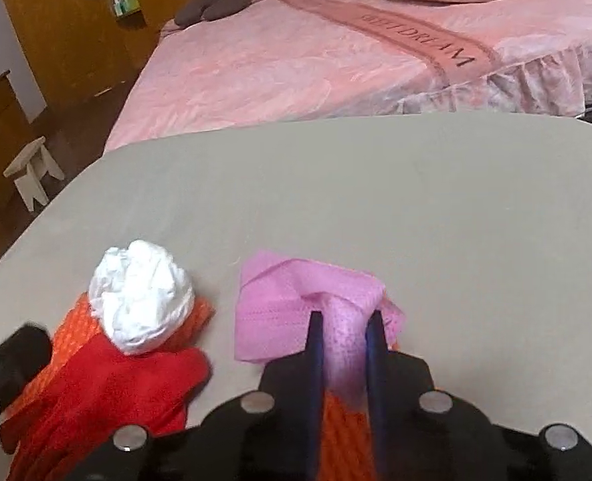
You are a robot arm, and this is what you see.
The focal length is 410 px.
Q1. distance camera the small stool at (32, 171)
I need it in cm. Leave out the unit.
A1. 171.2

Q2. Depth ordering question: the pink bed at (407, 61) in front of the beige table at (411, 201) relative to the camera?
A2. No.

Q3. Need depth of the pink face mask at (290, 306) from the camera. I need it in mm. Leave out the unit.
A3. 133

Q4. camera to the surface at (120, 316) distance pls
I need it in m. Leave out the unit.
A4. 0.187

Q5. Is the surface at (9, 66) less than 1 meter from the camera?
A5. No.

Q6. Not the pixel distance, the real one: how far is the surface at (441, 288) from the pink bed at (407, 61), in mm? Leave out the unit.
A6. 554

